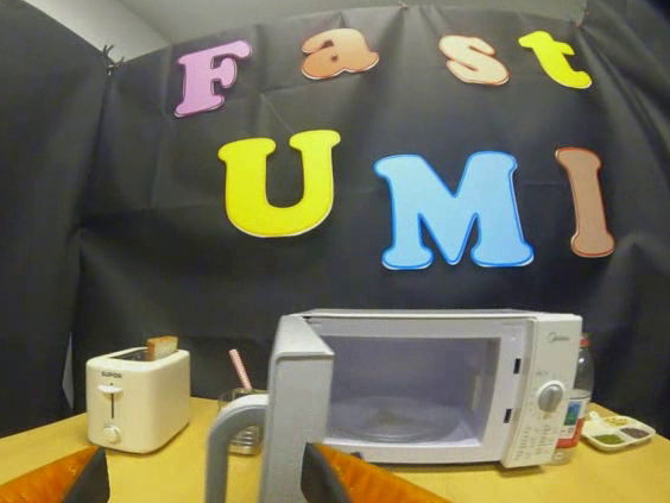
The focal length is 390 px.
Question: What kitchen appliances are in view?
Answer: A toaster and a microwave.

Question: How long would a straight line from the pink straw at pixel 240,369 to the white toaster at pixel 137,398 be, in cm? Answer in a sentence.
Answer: The distance from the pink straw at pixel 240,369 to the white toaster at pixel 137,398 is 20.6cm.

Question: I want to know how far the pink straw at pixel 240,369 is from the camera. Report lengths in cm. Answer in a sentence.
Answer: In this image, the depth of the pink straw at pixel 240,369 is roughly 63.0cm.

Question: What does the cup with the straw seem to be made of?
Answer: It seems to be made of clear glass or plastic.

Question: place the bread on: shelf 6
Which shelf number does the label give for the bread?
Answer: The label gives shelf 6.

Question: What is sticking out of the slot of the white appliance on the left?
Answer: A slice of bread.

